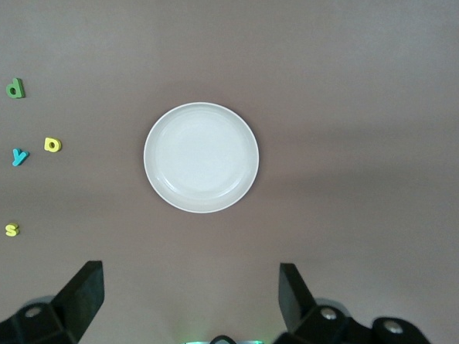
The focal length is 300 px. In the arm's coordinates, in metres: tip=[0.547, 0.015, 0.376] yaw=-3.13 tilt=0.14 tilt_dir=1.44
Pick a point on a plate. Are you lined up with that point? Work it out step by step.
Plate: at (200, 155)
Going straight down, the gripper lands at: (209, 140)
Gap right in the picture: about -0.016 m
Gap up in the picture: about -0.027 m
Picture right, in the arm's axes = (cos(yaw), sin(yaw)) = (cos(-3.13), sin(-3.13)) = (-1.000, -0.012)
Picture up, in the arm's axes = (-sin(yaw), cos(yaw)) = (0.012, -1.000)
Move = gap right * picture right + gap up * picture up = -0.016 * (-1.000, -0.012) + (-0.027) * (0.012, -1.000) = (0.016, 0.027) m
Target = tip + move = (0.547, 0.015) + (0.016, 0.027) = (0.563, 0.042) m
Distance to move = sqrt(0.016^2 + 0.027^2) = 0.031 m
Lined up (within 0.02 m)? 0.031 >= 0.02, so no
